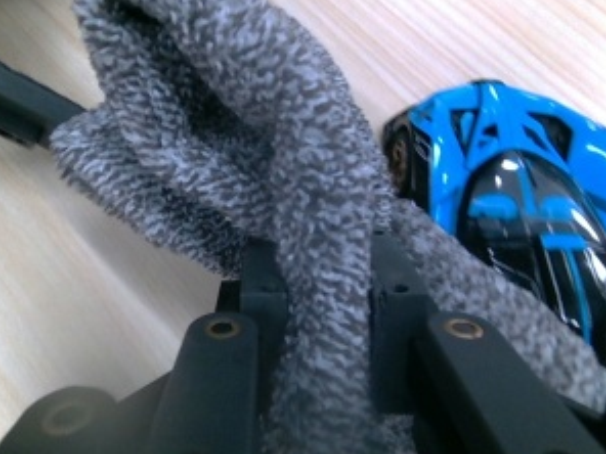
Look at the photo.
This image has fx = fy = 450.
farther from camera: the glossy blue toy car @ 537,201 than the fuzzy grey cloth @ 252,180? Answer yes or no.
yes
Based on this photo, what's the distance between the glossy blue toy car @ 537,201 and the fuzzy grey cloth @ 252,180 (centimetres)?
I'd say 8cm.
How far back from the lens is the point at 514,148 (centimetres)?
Roughly 13cm.
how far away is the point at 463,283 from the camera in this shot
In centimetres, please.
Close to 10cm.
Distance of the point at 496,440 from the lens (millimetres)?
Approximately 52mm.
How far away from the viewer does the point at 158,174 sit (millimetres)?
Depth: 91mm.
